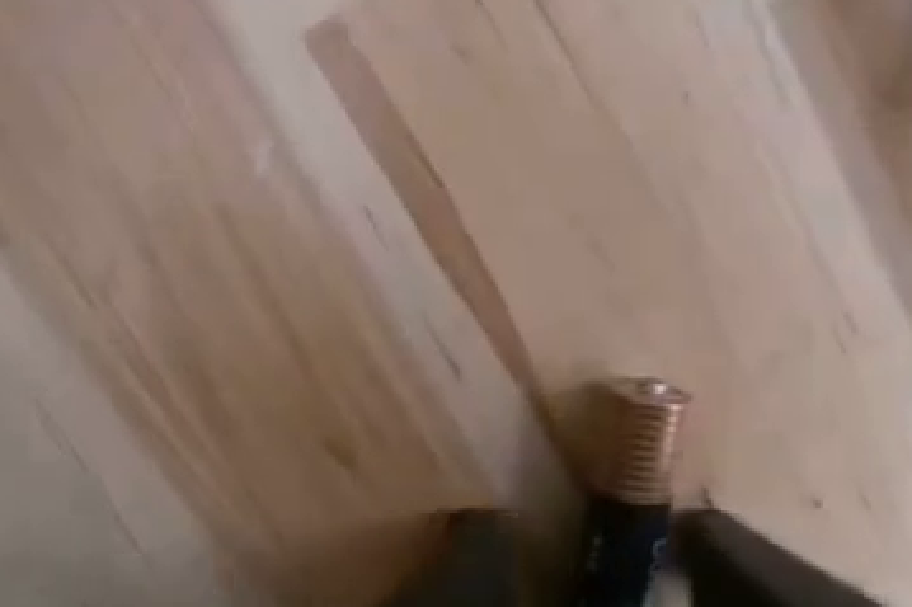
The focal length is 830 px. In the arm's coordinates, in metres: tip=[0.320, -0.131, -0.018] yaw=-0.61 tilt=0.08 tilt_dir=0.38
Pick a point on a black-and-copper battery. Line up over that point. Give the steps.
Black-and-copper battery: at (628, 514)
Where the gripper would land: (609, 545)
Gap right in the image ~ 0.000 m
Gap up in the image ~ 0.009 m
Image right, in the arm's axes = (cos(yaw), sin(yaw)) = (cos(-0.61), sin(-0.61)) = (0.820, -0.573)
Image up, in the arm's axes = (-sin(yaw), cos(yaw)) = (0.573, 0.820)
Move = gap right * image right + gap up * image up = 0.000 * (0.820, -0.573) + 0.009 * (0.573, 0.820) = (0.005, 0.007) m
New position = tip + move = (0.320, -0.131) + (0.005, 0.007) = (0.325, -0.124) m
Distance to move = sqrt(0.005**2 + 0.007**2) = 0.009 m
Lined up to begin with (within 0.02 m)? 0.009 < 0.02, so yes
